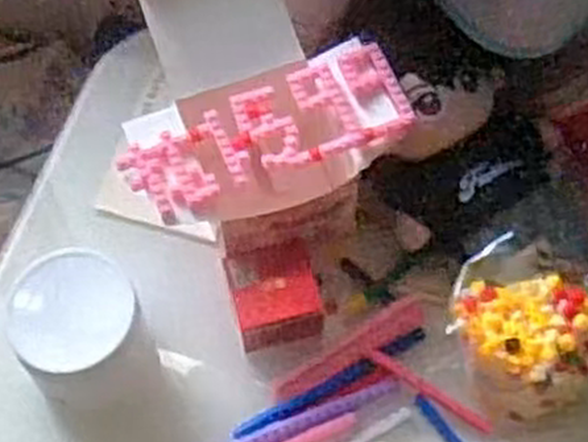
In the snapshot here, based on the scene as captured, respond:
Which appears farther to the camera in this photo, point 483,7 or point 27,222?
point 27,222

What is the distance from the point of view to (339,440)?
580mm

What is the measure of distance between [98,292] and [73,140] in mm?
156

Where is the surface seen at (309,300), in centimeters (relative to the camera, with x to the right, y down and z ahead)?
(0.9, 5.0, 60.8)

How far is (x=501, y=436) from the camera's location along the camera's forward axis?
590mm

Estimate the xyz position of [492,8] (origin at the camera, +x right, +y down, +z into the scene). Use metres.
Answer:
(0.118, -0.127, 0.560)

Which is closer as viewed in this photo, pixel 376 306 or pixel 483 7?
pixel 483 7

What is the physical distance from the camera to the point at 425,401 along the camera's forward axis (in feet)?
1.952

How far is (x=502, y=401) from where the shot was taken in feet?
1.950

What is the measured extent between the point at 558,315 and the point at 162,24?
0.299 metres

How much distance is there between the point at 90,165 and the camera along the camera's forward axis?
0.671 meters

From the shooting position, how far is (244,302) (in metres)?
0.600

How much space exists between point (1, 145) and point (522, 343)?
1.687 feet

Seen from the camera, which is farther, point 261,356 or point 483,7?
point 261,356

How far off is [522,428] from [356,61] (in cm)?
24.4

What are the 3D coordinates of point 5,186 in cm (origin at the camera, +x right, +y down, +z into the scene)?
(-25.7, -3.1, 83.1)

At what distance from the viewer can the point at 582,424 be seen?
1.926ft

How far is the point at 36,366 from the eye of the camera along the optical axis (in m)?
0.552

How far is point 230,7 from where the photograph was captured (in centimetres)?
60.2

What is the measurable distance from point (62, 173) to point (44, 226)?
4.4 cm

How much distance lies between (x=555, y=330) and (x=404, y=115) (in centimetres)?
15.2
